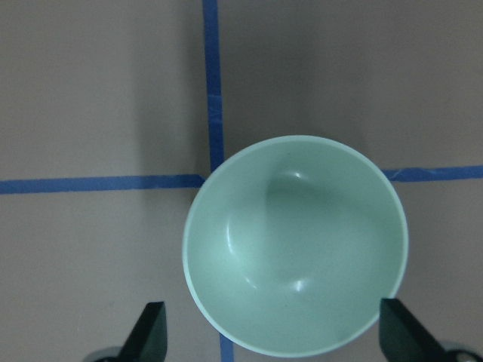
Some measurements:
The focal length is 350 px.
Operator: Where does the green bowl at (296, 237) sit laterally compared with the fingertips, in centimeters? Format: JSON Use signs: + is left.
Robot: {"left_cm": -2.5}
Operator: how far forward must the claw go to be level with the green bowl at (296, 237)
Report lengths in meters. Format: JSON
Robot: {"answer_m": 0.098}
